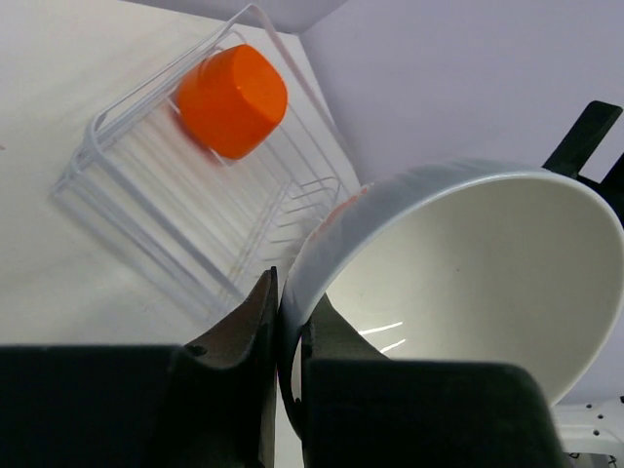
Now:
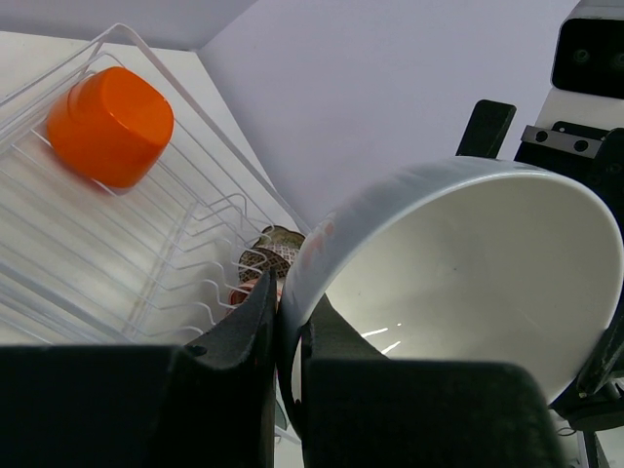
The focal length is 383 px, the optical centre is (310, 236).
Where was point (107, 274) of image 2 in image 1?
[213, 237]
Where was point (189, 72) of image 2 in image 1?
[293, 56]
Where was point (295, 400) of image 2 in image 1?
on the gripper
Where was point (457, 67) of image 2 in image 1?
[576, 68]
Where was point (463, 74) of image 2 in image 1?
[582, 75]
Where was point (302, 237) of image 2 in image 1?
hidden
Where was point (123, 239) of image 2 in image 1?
[227, 207]
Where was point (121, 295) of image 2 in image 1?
[222, 258]
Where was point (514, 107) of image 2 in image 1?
moved
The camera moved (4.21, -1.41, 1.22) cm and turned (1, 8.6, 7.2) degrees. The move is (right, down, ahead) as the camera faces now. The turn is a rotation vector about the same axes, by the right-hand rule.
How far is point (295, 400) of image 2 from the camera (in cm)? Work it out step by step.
In image 1: it moves with the camera, so can't triangulate
Estimated depth ≈ 3.0 cm
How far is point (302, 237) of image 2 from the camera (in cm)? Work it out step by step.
In image 1: hidden, so can't triangulate
Estimated depth ≈ 56.7 cm
